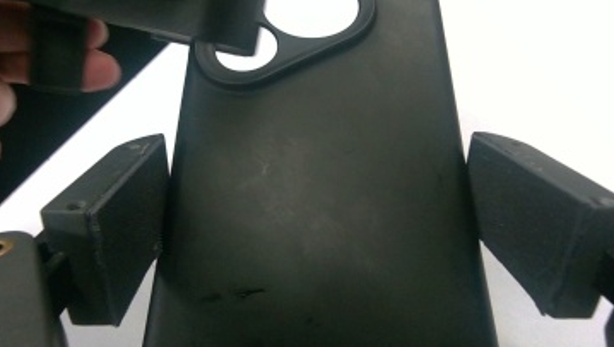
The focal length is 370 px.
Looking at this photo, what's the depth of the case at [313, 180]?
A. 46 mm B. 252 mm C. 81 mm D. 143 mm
C
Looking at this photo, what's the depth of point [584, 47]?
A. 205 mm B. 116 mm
A
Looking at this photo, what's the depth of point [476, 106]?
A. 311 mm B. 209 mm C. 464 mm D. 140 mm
B
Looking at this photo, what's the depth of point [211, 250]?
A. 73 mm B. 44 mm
A
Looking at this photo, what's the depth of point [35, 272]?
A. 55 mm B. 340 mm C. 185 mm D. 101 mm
A
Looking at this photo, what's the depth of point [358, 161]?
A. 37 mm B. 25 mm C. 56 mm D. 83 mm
D
